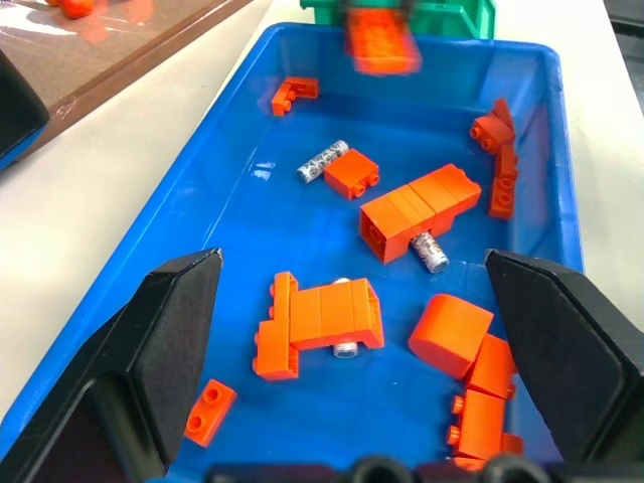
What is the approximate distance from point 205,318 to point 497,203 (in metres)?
0.226

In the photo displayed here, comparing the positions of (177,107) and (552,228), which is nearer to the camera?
(552,228)

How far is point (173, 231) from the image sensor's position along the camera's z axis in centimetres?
23.2

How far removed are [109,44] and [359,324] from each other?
39.8 centimetres

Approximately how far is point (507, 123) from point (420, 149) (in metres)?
0.068

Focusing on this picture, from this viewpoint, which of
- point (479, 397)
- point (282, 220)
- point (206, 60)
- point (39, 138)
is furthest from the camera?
point (206, 60)

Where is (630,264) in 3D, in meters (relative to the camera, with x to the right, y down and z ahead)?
(0.195, 0.012, 0.247)

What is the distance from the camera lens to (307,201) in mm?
281

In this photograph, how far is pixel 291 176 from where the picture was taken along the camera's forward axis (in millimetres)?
296

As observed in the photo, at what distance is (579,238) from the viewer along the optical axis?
0.623ft

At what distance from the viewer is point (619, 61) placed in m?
0.377

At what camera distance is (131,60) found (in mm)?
381

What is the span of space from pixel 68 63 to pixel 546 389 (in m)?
0.470

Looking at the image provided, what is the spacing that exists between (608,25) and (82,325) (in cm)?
55.4

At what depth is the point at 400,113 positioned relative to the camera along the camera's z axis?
0.330 metres

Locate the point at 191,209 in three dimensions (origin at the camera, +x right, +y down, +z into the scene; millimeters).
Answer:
(-79, -22, 245)

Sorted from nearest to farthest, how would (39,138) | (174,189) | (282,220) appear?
(174,189), (282,220), (39,138)

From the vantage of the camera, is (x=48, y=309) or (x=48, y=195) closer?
(x=48, y=309)

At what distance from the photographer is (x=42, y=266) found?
0.850ft

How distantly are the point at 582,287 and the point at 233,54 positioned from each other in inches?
16.37

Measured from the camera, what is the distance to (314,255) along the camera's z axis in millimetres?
255

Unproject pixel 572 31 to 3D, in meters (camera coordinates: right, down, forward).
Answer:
(0.266, -0.226, 0.415)

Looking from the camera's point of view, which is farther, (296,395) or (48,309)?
(48,309)
